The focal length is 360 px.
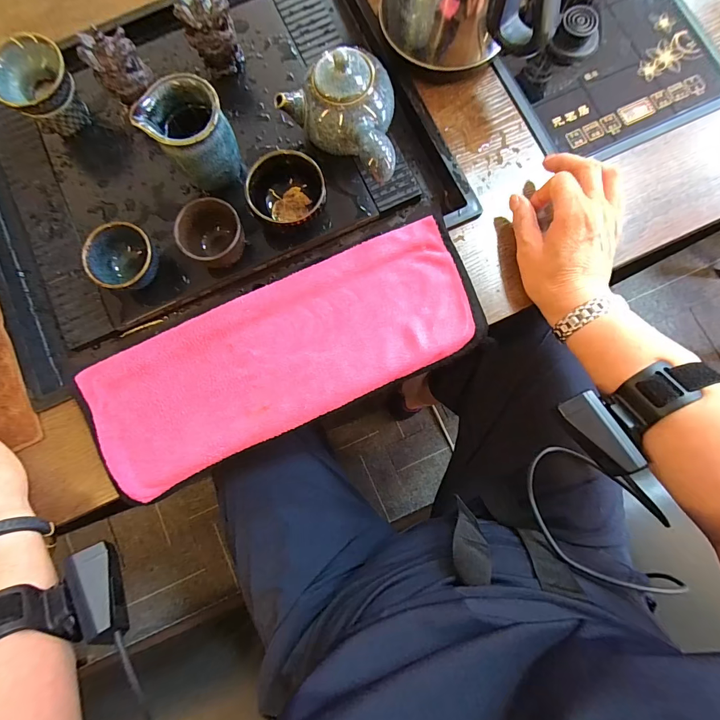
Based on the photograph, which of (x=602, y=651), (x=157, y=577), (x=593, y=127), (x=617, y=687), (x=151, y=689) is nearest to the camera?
(x=617, y=687)

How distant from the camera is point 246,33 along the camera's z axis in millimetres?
414

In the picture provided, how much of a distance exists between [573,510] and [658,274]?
2.698 feet

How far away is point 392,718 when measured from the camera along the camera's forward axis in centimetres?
17.3

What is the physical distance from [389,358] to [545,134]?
0.947 feet

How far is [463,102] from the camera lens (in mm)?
395

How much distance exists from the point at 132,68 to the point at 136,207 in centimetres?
12.8

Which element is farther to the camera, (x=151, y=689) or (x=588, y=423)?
(x=151, y=689)

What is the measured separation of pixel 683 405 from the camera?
26.7 centimetres

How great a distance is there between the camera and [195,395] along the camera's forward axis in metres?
0.336

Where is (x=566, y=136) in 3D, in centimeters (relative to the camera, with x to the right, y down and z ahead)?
(21.3, -23.1, 38.6)

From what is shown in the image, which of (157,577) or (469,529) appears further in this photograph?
(157,577)

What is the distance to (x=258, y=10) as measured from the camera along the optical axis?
41.7cm

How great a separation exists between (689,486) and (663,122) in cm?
36.6

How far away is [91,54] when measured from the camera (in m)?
0.339

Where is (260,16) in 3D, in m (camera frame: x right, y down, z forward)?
(-0.115, -0.391, 0.417)

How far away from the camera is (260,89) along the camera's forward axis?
406 mm

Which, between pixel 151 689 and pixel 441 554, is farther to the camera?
pixel 151 689

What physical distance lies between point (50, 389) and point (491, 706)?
429 mm

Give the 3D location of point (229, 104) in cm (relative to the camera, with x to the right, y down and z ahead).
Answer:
(-14.4, -28.1, 40.0)

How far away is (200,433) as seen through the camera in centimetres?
33.1

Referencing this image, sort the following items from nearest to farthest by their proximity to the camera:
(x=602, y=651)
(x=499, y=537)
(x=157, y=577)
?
(x=602, y=651), (x=499, y=537), (x=157, y=577)

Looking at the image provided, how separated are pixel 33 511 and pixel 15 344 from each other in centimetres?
16.2
